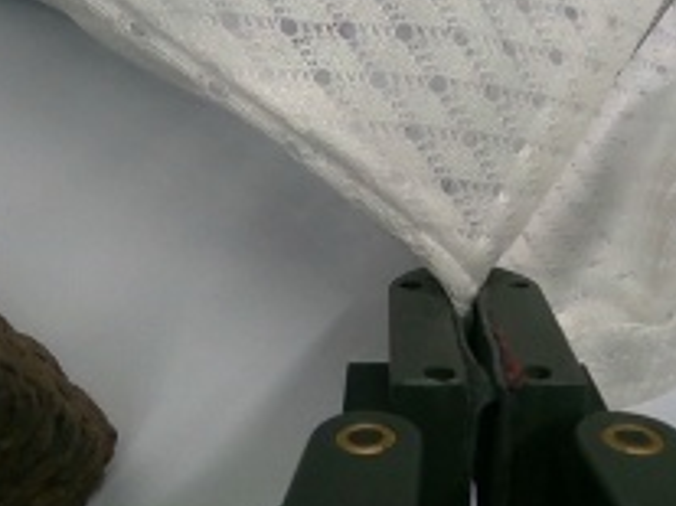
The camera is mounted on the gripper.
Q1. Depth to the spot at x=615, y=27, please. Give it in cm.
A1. 12.4 centimetres

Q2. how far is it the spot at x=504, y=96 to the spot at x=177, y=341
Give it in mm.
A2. 65 millimetres

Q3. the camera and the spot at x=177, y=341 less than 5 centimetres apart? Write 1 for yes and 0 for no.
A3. 0

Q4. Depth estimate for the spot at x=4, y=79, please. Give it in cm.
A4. 13.4 centimetres

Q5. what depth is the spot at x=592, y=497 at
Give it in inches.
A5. 2.4 inches

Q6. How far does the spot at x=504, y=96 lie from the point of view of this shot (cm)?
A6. 11.4 centimetres

